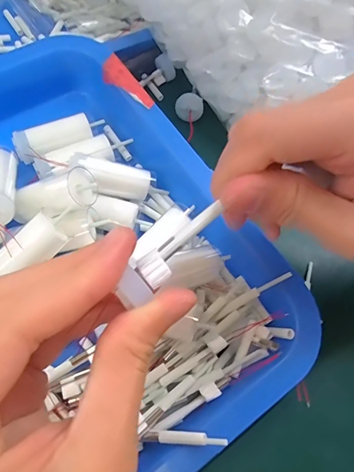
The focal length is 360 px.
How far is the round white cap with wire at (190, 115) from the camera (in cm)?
27.8
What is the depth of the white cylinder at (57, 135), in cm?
23.1
